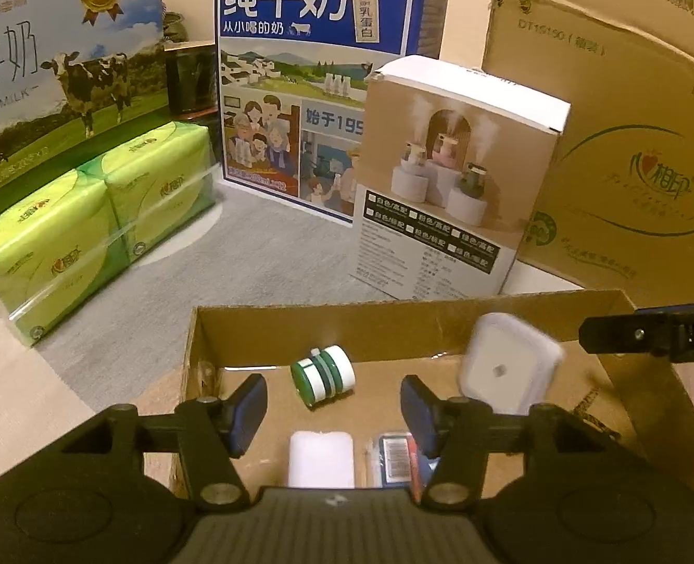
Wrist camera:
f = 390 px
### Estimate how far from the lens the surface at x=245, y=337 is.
The depth is 24.2 centimeters.

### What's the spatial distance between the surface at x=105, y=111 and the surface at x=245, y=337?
I get 26.3 centimeters.

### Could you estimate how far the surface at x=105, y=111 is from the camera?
It's roughly 29.1 centimeters from the lens.

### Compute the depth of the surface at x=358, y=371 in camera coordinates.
I'd say 27.2 centimeters.

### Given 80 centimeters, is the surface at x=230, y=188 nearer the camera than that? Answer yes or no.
yes

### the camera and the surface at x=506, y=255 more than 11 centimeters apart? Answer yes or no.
yes

